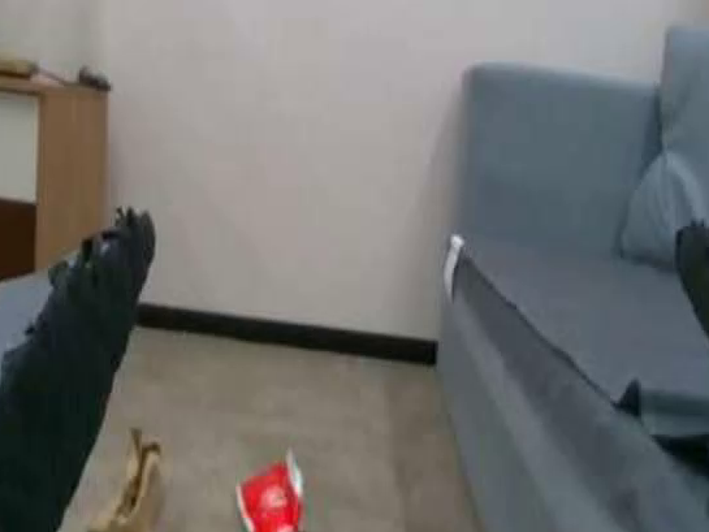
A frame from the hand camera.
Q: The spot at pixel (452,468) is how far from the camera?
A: 117.3 cm.
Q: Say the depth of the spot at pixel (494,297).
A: 92.8 cm.
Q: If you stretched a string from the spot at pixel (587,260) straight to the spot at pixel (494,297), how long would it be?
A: 38.5 cm.
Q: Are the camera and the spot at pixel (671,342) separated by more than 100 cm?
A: No.
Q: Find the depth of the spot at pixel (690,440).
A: 46.3 cm.
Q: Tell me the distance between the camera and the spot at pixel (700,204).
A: 116.1 cm.
